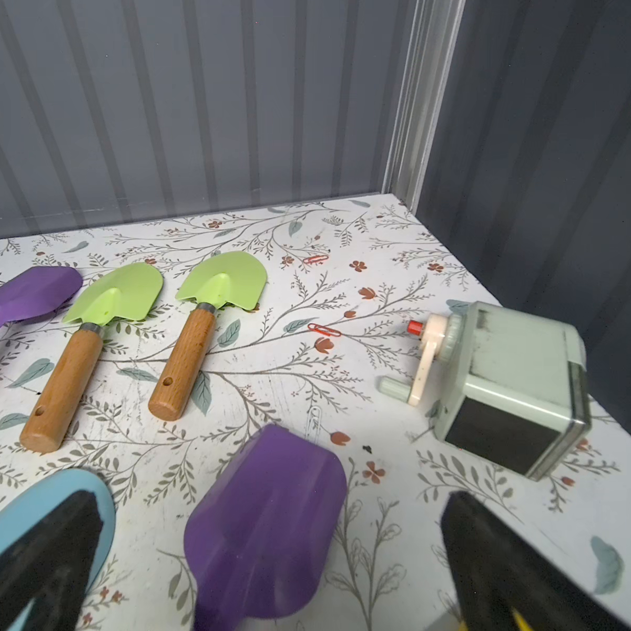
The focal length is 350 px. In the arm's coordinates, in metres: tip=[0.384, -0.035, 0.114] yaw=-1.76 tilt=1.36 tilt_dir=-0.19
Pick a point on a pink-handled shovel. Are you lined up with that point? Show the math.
Pink-handled shovel: at (266, 524)
Where the gripper would land if lowered straight down: (277, 607)
Error right in the image ~ -0.004 m
Error up in the image ~ 0.029 m
Image right, in the arm's axes = (cos(yaw), sin(yaw)) = (cos(-1.76), sin(-1.76)) = (-0.188, -0.982)
Image up, in the arm's axes = (-sin(yaw), cos(yaw)) = (0.982, -0.188)
Move = error right * image right + error up * image up = -0.004 * (-0.188, -0.982) + 0.029 * (0.982, -0.188) = (0.029, -0.002) m
Goal = tip + move = (0.384, -0.035) + (0.029, -0.002) = (0.413, -0.037) m
Length of the move = sqrt(0.029**2 + (-0.002)**2) = 0.029 m
Lined up (within 0.02 m)? 0.029 >= 0.02, so no
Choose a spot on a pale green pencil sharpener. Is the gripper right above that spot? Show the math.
Pale green pencil sharpener: at (507, 387)
Where the gripper would land if lowered straight down: (277, 607)
Error right in the image ~ 0.118 m
Error up in the image ~ 0.076 m
Image right, in the arm's axes = (cos(yaw), sin(yaw)) = (cos(-1.76), sin(-1.76)) = (-0.188, -0.982)
Image up, in the arm's axes = (-sin(yaw), cos(yaw)) = (0.982, -0.188)
Move = error right * image right + error up * image up = 0.118 * (-0.188, -0.982) + 0.076 * (0.982, -0.188) = (0.052, -0.130) m
Goal = tip + move = (0.384, -0.035) + (0.052, -0.130) = (0.436, -0.165) m
Length of the move = sqrt(0.052**2 + (-0.130)**2) = 0.140 m
Lined up (within 0.02 m)? 0.140 >= 0.02, so no
